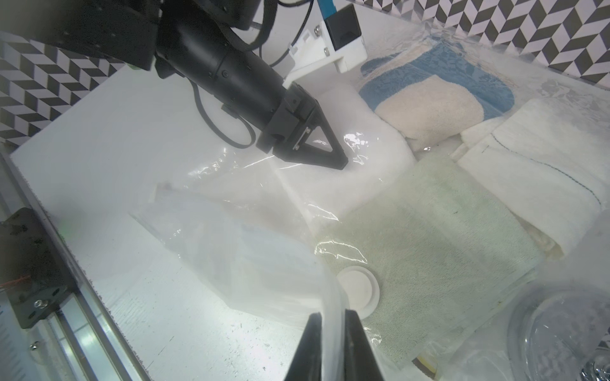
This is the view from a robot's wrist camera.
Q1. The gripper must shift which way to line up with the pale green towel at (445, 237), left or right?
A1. right

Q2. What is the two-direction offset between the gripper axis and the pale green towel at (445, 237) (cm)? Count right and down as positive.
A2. (14.9, 6.4)

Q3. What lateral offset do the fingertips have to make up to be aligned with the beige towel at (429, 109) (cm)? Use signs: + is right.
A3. 16.9

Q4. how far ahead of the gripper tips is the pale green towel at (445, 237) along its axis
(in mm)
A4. 140

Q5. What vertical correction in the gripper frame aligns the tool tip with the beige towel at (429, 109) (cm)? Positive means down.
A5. -5.2

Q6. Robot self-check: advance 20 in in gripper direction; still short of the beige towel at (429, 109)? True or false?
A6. false

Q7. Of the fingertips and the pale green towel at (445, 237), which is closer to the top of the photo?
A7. the pale green towel at (445, 237)

